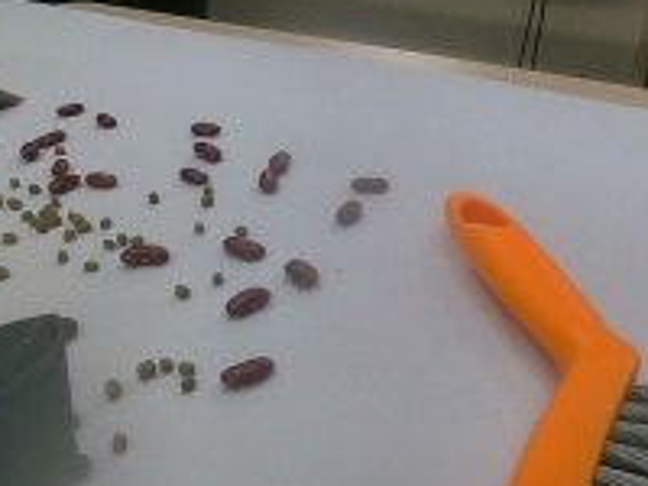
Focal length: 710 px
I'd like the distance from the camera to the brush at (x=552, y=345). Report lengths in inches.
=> approx. 8.0 in
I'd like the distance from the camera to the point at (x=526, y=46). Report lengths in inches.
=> approx. 57.1 in
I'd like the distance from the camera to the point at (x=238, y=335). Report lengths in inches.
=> approx. 8.6 in
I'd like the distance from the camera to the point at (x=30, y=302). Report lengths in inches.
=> approx. 9.2 in
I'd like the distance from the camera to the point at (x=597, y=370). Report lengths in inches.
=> approx. 7.3 in
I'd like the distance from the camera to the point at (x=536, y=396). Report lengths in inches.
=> approx. 7.6 in
